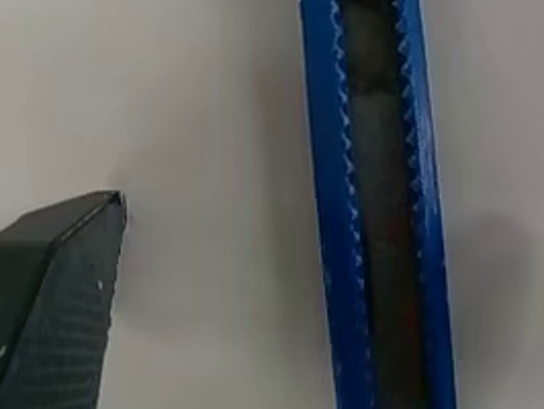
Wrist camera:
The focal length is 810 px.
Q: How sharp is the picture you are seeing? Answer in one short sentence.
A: The picture is rather soft and a little blurry.
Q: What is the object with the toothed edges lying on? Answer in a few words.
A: A plain, pale surface
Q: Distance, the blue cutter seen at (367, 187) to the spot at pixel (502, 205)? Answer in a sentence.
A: A straight line from the blue cutter seen at (367, 187) to the spot at pixel (502, 205) would be 0.017 m long.
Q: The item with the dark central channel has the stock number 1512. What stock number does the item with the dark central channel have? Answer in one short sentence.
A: Its stock number is 1512.
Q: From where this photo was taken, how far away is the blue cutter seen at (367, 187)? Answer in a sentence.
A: The blue cutter seen at (367, 187) sits 0.100 m from the camera.
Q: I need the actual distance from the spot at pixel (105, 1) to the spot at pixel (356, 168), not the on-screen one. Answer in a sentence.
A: The spot at pixel (356, 168) lies at a distance from the spot at pixel (105, 1) of about 0.039 m.
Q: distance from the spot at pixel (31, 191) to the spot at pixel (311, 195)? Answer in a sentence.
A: The segment joining the spot at pixel (31, 191) and the spot at pixel (311, 195) has a length of 0.035 m.
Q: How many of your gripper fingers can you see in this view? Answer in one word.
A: One
